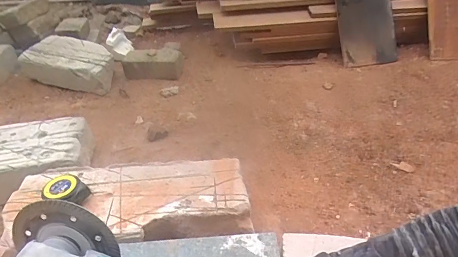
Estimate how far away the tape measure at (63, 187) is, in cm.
65.7
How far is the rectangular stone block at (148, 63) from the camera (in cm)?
140.2
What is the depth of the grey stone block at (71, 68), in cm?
135.9
